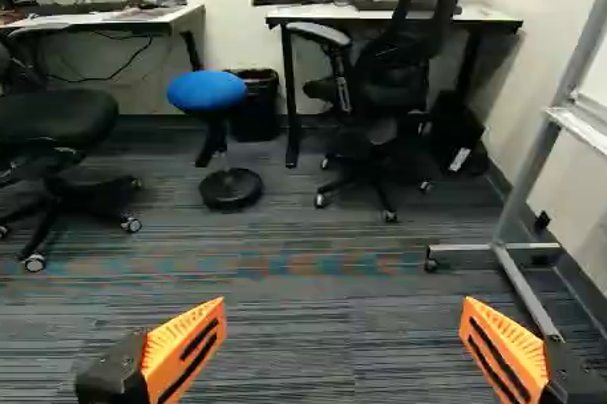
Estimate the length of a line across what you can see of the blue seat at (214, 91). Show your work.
Physical size ≈ 30.6 cm
Edge pixels: (168, 91), (246, 91)
Apparent size = 246 − 168 = 78 px
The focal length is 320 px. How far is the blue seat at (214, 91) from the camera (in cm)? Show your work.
Distance from the camera = focal length × physical size ÷ apparent size = 320 × 30.6 ÷ 78 = 125.5 cm
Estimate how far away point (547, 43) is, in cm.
138.3
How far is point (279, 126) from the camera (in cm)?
233.5
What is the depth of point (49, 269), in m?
1.325
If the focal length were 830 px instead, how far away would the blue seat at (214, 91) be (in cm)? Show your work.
Distance from the camera = focal length × physical size ÷ apparent size = 830 × 30.6 ÷ 78 = 325.6 cm
